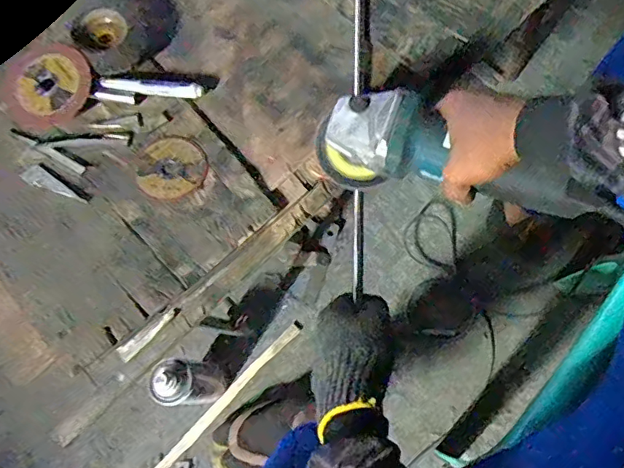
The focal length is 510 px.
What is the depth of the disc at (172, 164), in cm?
52.0
